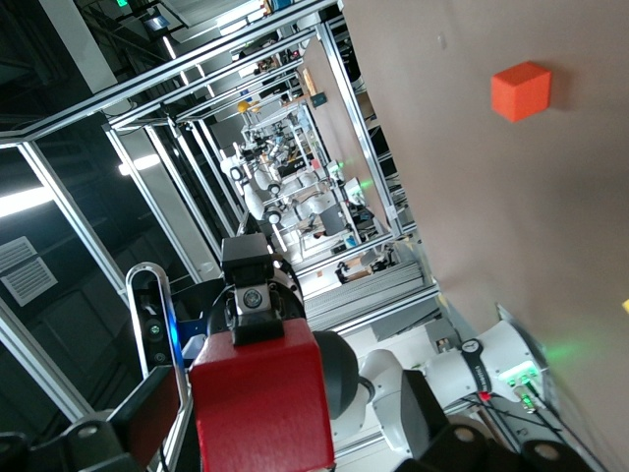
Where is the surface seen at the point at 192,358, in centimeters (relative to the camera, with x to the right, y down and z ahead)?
(-9.4, 9.1, 28.5)

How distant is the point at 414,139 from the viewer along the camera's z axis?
3.584 ft

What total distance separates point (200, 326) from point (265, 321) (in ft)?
0.44

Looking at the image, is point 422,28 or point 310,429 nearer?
point 310,429

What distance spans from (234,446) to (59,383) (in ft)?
3.64

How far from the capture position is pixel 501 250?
0.82m

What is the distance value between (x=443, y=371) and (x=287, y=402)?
83.6 cm

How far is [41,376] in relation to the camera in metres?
0.97

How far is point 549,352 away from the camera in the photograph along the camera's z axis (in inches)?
31.37

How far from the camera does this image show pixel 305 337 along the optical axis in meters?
0.16

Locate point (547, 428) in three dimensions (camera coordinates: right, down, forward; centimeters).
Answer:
(56.3, 46.5, 91.9)

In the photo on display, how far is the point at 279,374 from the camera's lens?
154 millimetres

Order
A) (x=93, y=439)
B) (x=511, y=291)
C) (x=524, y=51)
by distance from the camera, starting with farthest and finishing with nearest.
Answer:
1. (x=511, y=291)
2. (x=524, y=51)
3. (x=93, y=439)

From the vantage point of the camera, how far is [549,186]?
0.55 metres

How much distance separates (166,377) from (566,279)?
0.66 meters

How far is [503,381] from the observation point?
2.878ft

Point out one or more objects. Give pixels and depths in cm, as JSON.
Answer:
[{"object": "red block", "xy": [260, 394], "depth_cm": 15.2}, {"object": "orange cube", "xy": [521, 90], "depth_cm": 46.3}]
